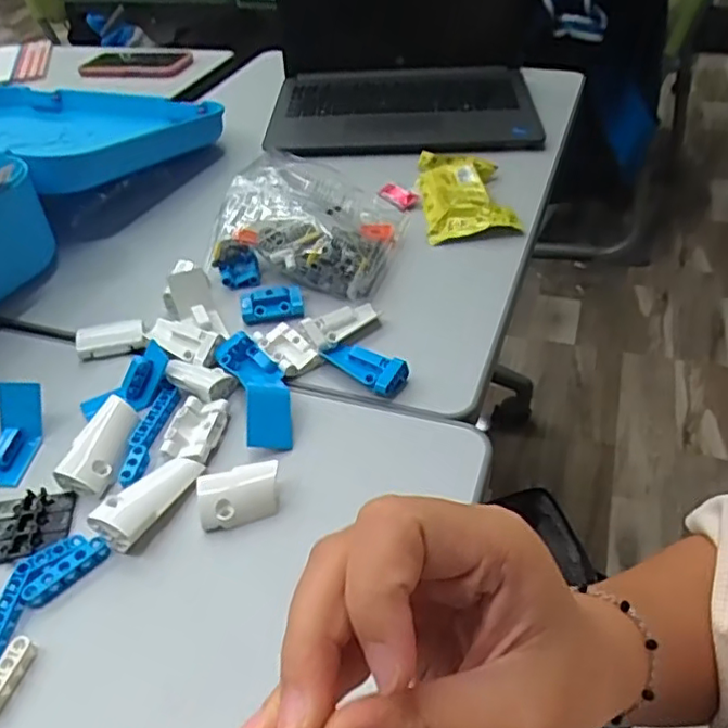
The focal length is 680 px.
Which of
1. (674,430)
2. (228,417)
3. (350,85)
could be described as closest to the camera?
(228,417)

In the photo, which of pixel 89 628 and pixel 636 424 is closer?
pixel 89 628

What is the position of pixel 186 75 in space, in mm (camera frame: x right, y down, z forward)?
(-264, -428, 1008)

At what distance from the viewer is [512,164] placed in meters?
0.764

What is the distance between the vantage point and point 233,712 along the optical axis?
1.100ft

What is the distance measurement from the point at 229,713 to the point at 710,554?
0.817ft

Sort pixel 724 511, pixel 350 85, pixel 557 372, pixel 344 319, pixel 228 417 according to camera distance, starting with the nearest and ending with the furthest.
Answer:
pixel 724 511
pixel 228 417
pixel 344 319
pixel 350 85
pixel 557 372

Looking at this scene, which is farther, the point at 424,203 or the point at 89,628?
the point at 424,203

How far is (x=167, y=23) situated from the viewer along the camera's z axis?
140.7 centimetres

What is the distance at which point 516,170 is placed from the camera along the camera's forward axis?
2.534 ft

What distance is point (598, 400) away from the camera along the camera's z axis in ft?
4.316

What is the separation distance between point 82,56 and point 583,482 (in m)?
1.070

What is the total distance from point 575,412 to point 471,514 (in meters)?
1.189

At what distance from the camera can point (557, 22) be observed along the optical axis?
122.9 cm

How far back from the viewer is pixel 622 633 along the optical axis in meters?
0.235

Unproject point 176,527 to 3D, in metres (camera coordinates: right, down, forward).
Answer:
(-0.110, 0.096, 0.397)

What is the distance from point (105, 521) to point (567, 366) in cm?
115.1

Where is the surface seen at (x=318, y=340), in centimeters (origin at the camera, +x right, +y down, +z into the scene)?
(-3.4, -1.8, 51.1)

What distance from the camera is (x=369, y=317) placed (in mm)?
546

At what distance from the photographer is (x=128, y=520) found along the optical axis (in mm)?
388

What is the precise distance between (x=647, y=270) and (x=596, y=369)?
1.131 ft

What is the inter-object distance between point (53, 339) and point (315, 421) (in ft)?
0.753

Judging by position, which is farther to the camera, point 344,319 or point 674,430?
point 674,430
